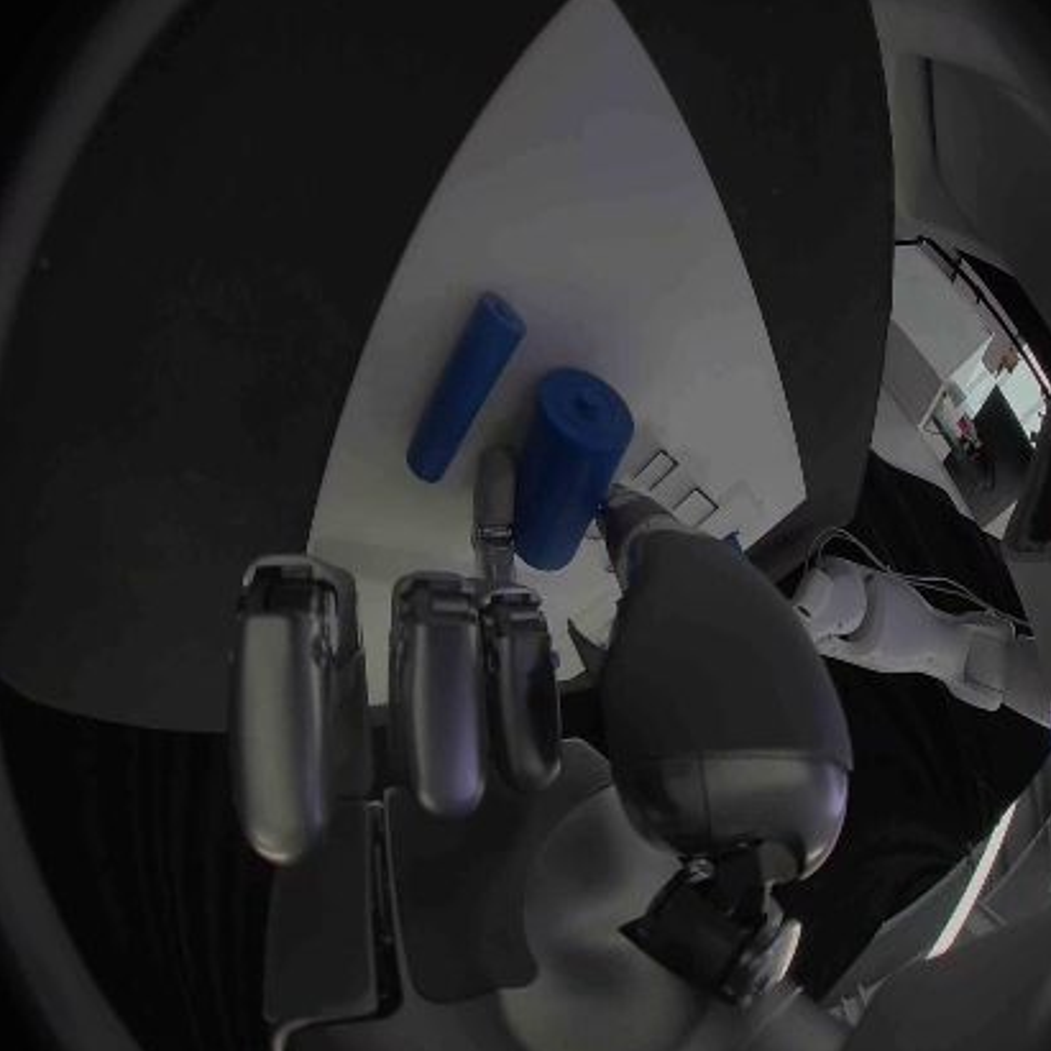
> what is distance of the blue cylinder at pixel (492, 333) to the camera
Around 8.0 centimeters.
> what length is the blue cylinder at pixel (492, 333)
Around 5.0 centimeters.
